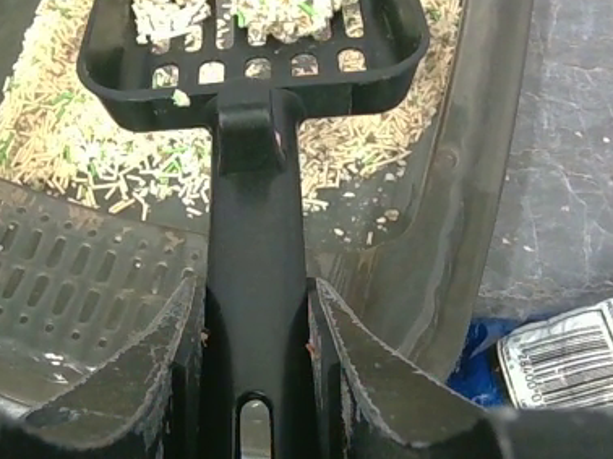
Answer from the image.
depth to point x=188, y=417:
9.9 cm
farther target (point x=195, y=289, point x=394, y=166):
point x=394, y=166
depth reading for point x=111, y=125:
32.1 cm
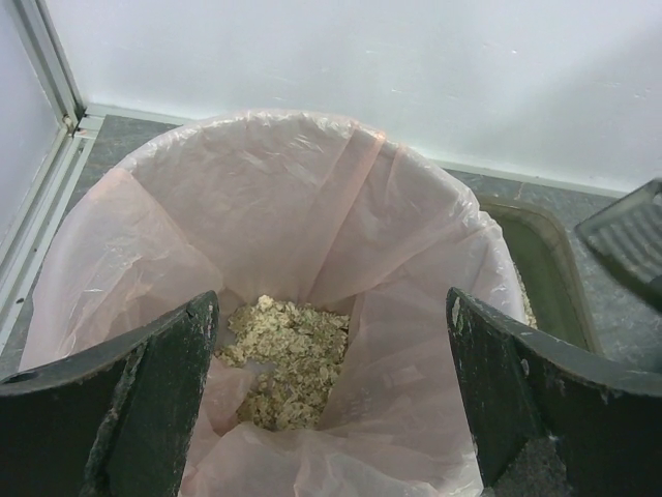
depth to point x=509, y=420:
9.5 cm
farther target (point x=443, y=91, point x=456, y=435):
point x=443, y=91
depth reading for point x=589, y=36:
53.1 cm
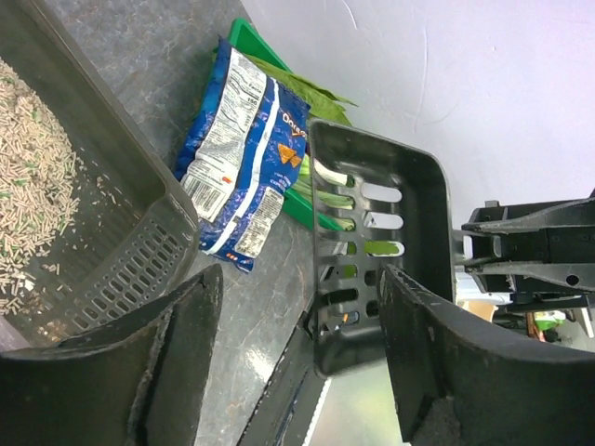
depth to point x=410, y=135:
77.4 cm
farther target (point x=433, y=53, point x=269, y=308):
point x=433, y=53
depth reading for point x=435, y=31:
64.4 cm
